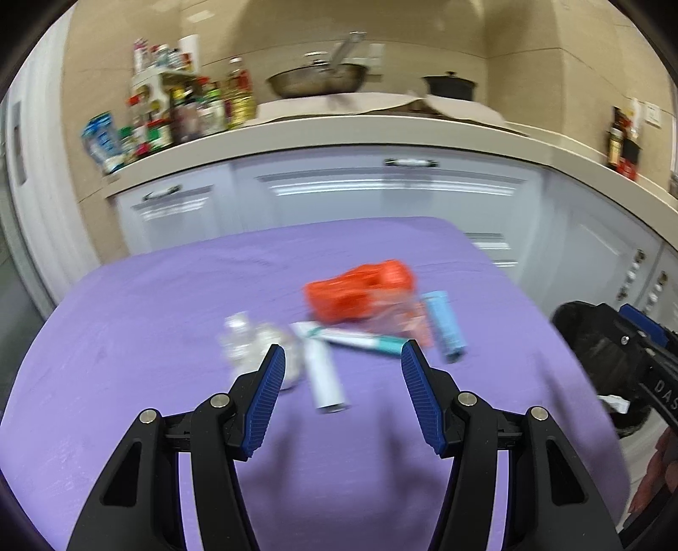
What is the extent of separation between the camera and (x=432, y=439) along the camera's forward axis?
0.218ft

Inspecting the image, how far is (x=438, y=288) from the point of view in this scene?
269 millimetres

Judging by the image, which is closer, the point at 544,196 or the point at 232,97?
the point at 544,196

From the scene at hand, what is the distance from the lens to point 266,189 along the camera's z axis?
1.778 ft

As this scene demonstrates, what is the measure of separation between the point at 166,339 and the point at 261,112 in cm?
61.3

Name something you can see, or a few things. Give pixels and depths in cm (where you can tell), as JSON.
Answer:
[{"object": "clear pink wrapper", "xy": [398, 318]}, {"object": "white tube", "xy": [324, 382], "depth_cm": 17.7}, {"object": "black bin", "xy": [593, 339]}, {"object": "counter", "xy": [339, 132], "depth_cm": 45.5}, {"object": "light blue tube", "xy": [445, 326], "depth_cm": 20.6}, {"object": "purple table", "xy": [148, 322], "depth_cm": 24.3}]

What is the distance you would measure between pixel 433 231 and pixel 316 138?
11.64 inches

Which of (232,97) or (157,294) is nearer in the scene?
(157,294)

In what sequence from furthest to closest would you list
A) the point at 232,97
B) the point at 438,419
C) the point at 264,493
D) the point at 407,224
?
the point at 232,97, the point at 407,224, the point at 264,493, the point at 438,419

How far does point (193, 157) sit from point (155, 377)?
19.16 inches

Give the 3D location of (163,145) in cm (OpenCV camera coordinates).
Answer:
(-46.1, -35.8, 47.9)

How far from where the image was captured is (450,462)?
12.9cm

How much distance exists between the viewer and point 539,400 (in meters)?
0.148

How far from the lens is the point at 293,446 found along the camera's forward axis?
14.7 cm

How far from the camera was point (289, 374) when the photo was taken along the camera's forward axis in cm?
17.9

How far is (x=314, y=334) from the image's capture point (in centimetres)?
21.7

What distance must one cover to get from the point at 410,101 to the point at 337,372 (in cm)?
56.5

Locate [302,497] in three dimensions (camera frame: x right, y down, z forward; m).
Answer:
(-0.025, 0.130, 0.118)
